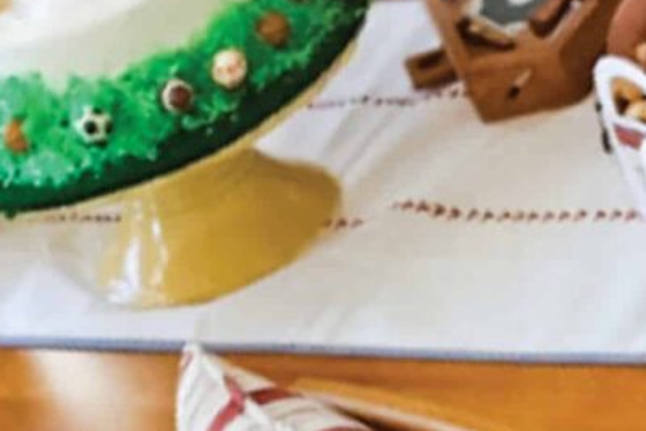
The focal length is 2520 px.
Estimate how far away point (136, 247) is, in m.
2.00
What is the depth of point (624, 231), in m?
1.88
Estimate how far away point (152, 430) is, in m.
1.83
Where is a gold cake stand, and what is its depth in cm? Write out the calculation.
Position in the image: (217, 221)
Opposite edges: (100, 286), (352, 50)
Span in the image = √((352 − 100)² + (286 − 50)²) = 345 px
True span ≈ 27.2 cm
Distance = focal length × true span / span in the image = 2520 × 27.2 / 345 = 198.7 cm
